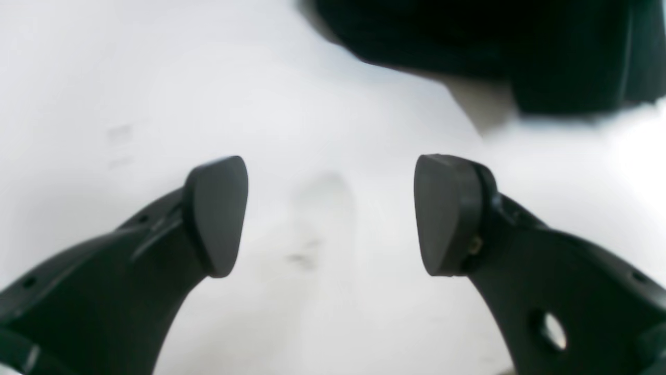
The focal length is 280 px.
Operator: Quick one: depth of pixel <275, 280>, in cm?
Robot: 15 cm.
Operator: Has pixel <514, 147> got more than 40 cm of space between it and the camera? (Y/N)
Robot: N.
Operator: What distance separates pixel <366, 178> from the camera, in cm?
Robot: 17 cm.
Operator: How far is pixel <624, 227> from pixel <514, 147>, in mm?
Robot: 89 mm.
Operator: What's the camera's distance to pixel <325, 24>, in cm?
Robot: 19 cm.
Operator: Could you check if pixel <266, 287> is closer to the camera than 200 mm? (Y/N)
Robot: Y.
